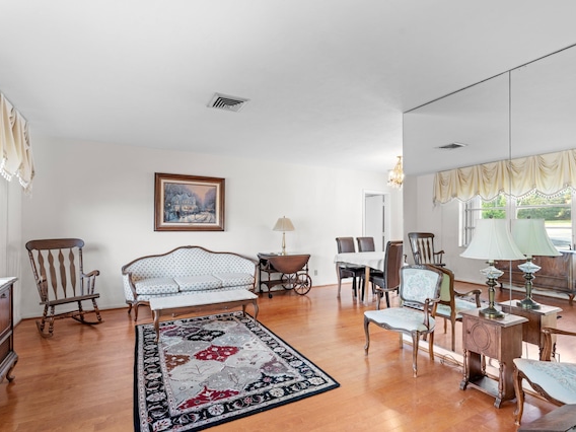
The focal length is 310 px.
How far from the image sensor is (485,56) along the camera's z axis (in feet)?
6.81

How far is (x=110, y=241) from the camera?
4.15 meters

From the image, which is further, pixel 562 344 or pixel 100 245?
pixel 100 245

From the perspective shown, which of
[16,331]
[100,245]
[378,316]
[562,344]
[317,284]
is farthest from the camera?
[317,284]

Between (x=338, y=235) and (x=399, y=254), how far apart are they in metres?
1.85

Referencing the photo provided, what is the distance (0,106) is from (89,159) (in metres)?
1.67

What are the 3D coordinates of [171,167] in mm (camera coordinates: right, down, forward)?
(-1731, -715, 4560)

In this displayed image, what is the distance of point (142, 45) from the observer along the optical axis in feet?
6.09

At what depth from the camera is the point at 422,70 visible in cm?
227

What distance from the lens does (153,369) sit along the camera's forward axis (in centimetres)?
244

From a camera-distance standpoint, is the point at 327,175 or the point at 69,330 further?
the point at 327,175

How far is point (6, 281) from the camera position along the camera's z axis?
220 centimetres

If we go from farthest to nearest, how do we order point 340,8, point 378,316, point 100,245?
1. point 100,245
2. point 378,316
3. point 340,8

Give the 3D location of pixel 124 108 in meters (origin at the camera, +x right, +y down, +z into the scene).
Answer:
(-1.55, -1.02, 2.88)

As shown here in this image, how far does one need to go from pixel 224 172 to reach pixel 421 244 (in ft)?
10.3

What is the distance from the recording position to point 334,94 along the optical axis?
2.66 meters

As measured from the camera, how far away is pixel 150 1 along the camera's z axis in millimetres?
1484

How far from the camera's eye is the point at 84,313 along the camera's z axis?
351 cm

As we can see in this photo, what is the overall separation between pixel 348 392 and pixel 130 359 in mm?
1841

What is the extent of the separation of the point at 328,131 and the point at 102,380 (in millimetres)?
3234

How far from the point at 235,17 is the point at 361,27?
0.69 meters

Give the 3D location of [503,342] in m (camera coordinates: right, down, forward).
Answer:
(1.37, 0.81, 2.04)

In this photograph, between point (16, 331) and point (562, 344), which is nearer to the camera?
point (562, 344)
